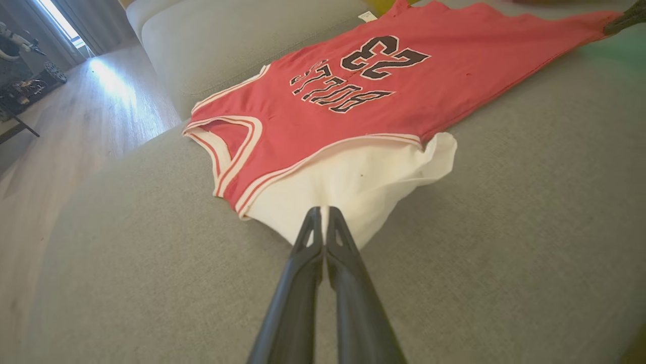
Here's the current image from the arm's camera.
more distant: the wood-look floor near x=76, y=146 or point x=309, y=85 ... wood-look floor near x=76, y=146
